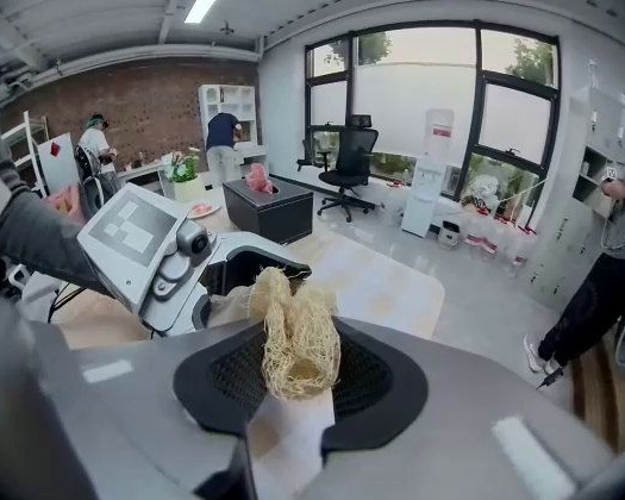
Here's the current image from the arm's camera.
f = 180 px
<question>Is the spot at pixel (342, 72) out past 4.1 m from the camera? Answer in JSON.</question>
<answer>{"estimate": false}</answer>
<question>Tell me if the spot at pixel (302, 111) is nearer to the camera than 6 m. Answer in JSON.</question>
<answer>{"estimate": true}</answer>
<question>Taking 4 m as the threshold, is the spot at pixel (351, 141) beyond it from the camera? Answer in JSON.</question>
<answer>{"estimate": false}</answer>
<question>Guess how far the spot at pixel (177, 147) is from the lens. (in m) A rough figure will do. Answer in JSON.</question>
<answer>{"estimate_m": 2.4}</answer>
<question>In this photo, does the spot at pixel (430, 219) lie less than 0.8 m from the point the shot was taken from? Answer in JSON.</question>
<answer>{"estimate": false}</answer>
